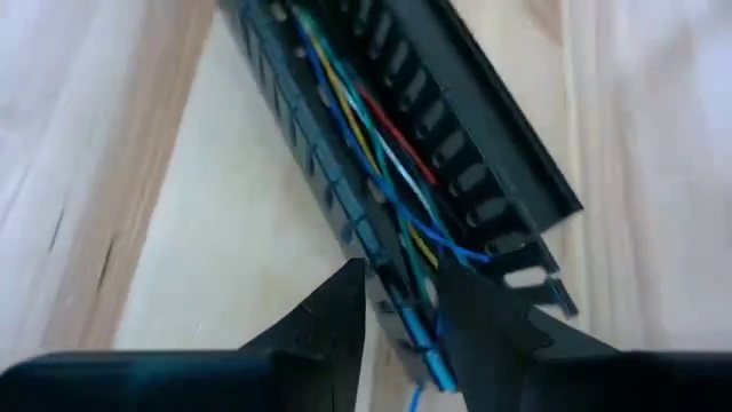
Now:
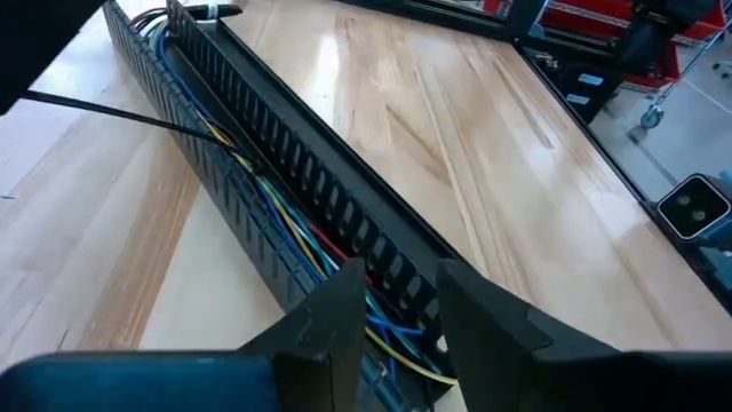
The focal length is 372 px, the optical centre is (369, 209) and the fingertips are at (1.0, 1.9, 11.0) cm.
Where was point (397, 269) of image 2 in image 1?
[471, 180]
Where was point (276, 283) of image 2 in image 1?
[311, 182]
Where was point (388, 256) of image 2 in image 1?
[463, 162]
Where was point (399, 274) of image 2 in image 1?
[474, 187]
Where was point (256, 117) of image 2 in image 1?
out of view
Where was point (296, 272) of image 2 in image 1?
[337, 184]
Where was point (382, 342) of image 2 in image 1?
[435, 260]
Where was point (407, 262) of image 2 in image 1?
[491, 178]
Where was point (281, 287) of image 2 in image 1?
[318, 190]
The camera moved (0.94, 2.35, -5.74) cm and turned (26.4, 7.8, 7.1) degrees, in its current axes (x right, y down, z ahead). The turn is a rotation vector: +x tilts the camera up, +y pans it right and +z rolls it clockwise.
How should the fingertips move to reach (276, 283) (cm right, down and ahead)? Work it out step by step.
In image 1: (311, 182)
Lens distortion: small
Corrected for the turn = (311, 182) rotated by (-26.4, -7.8, -7.1) degrees = (258, 375)
Shift in y = 375 - 283 = 92 px
Pixels from centre = 375 - 209 = 166 px
Depth = (focal length × move down - pixels from centre × move ahead) / shift = (372 × 2.35 - 166 × (-5.74)) / 92 = (874.2 - (-952.84)) / 92 = 1827.04 / 92 = 19.9 cm
Right of the camera = (x - centre x) × depth / focal length = (276 - 369) × 19.9 / 372 = -5.0 cm
Down from the camera = (y - centre y) × depth / focal length = (283 - 209) × 19.9 / 372 = 4.0 cm
Offset = (right, down, depth) - fingertips = (-5.0, 4.0, 19.9) - (1.0, 1.9, 11.0) = (-6.0, 2.1, 8.9) cm
If I closed now, would that point be between the fingertips? no
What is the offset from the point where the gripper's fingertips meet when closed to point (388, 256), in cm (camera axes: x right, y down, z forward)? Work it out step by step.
In image 1: (463, 162)
Lens distortion: small
Corrected for the turn = (463, 162) rotated by (-26.4, -7.8, -7.1) degrees = (417, 329)
Shift in y = 329 - 256 = 73 px
Pixels from centre = 329 - 209 = 120 px
Depth = (focal length × move down - pixels from centre × move ahead) / shift = (372 × 2.35 - 120 × (-5.74)) / 73 = (874.2 - (-688.8)) / 73 = 1563 / 73 = 21.4 cm
Right of the camera = (x - centre x) × depth / focal length = (388 - 369) × 21.4 / 372 = 1.1 cm
Down from the camera = (y - centre y) × depth / focal length = (256 - 209) × 21.4 / 372 = 2.7 cm
Offset = (right, down, depth) - fingertips = (1.1, 2.7, 21.4) - (1.0, 1.9, 11.0) = (0.1, 0.8, 10.4) cm
If I closed now, would that point be between the fingertips? no
